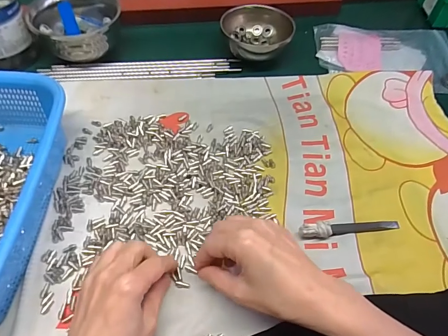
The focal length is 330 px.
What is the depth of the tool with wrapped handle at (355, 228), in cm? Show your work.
Edge pixels: (298, 229), (398, 228)
Actual size ≈ 10.3 cm
Size in pixels = √((398 − 298)² + (229 − 228)²) = 100 px
Depth = focal length × actual size ÷ size in pixels = 330 × 10.3 ÷ 100 = 34.0 cm
